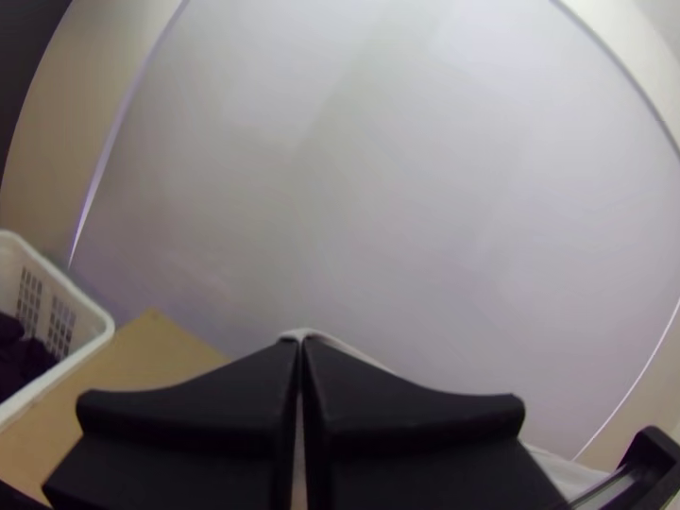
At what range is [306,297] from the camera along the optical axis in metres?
0.721

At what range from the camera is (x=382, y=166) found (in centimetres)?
66.4

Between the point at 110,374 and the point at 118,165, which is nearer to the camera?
the point at 110,374

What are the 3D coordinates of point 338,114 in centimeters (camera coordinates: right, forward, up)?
(0.3, 64.8, 29.7)

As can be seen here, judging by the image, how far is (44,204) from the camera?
0.709 meters

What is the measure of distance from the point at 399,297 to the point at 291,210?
0.999 feet

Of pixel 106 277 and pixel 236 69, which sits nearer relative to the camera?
pixel 236 69

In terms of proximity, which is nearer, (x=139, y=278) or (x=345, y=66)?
(x=345, y=66)

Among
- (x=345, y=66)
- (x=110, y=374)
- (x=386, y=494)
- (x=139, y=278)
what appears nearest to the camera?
(x=386, y=494)

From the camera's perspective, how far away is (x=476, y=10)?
0.579m

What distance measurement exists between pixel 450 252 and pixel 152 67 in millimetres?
860

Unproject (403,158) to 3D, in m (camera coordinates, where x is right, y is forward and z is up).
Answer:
(0.138, 0.659, 0.203)

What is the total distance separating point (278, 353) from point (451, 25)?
0.817 metres

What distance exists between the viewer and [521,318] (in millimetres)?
708

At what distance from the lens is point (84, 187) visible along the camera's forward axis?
69.6 cm

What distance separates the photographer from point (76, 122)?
0.663m

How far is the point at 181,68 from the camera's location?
0.634 meters

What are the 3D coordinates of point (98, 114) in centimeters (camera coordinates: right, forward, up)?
(-65.4, 65.9, 40.2)

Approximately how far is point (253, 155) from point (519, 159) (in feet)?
1.983

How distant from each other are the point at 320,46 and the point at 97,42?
27.49 inches

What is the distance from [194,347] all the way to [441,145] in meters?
0.664

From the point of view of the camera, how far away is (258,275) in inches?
28.09

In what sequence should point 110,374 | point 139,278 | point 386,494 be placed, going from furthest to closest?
point 139,278, point 110,374, point 386,494
